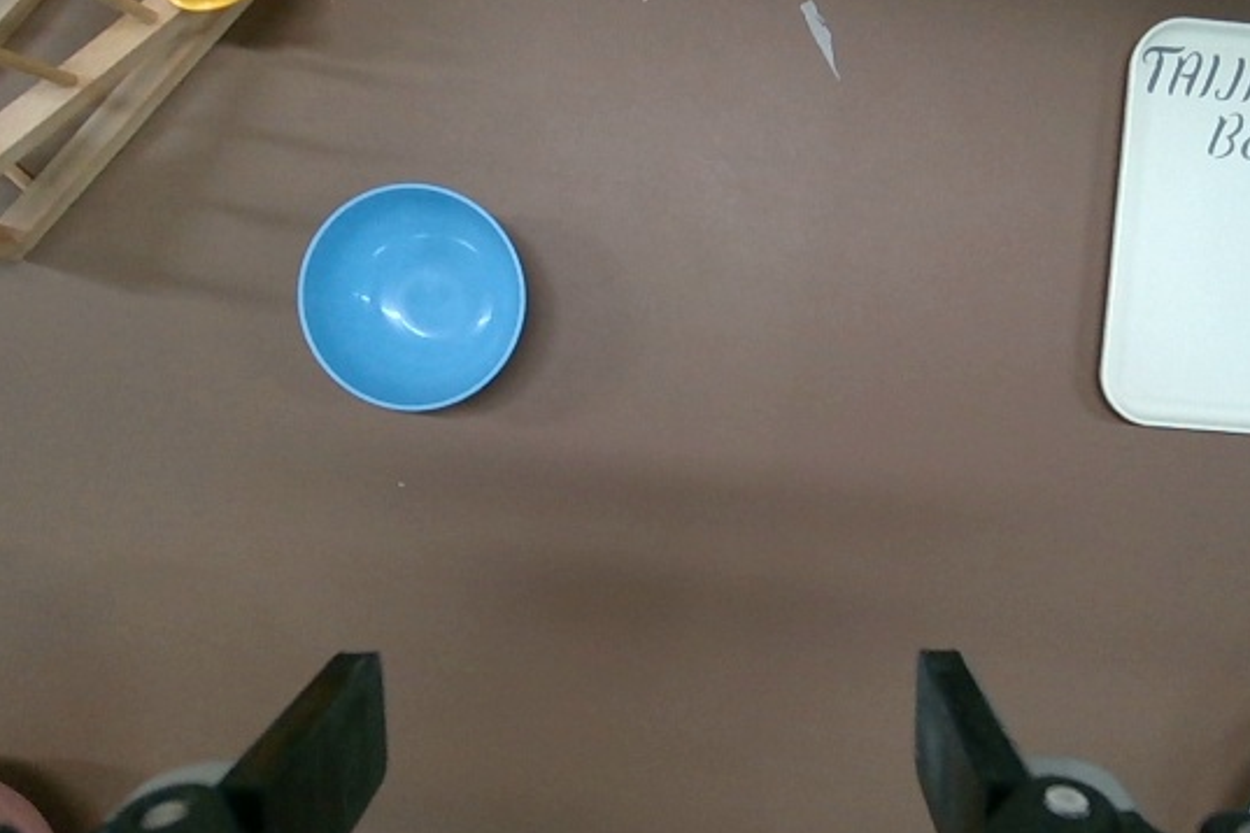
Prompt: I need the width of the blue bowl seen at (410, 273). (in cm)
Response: 13.4 centimetres

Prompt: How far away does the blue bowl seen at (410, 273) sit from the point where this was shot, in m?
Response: 0.567 metres

